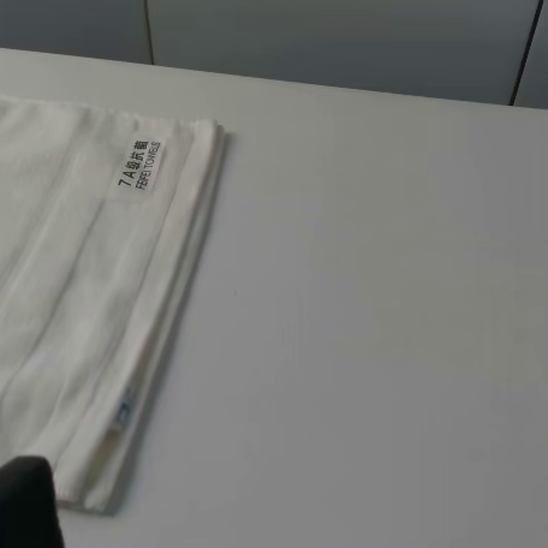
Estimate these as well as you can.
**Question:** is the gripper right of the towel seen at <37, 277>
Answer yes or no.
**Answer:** Yes

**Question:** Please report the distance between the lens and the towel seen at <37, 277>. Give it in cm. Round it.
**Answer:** Approx. 48 centimeters

